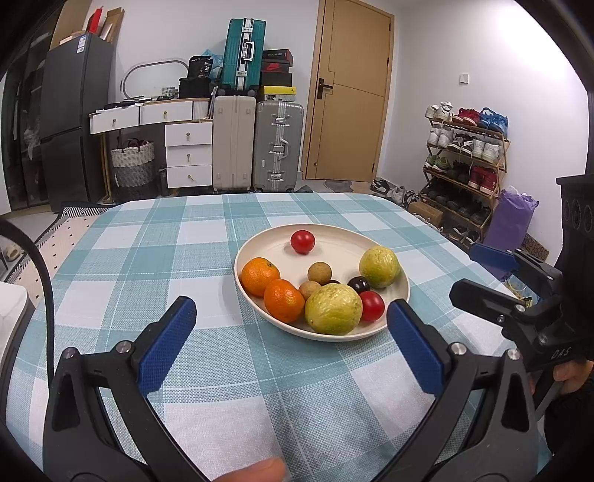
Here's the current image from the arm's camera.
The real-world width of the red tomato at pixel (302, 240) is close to 4 centimeters.
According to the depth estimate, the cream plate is 37 centimeters from the camera.
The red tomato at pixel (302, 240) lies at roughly 34 centimeters from the camera.
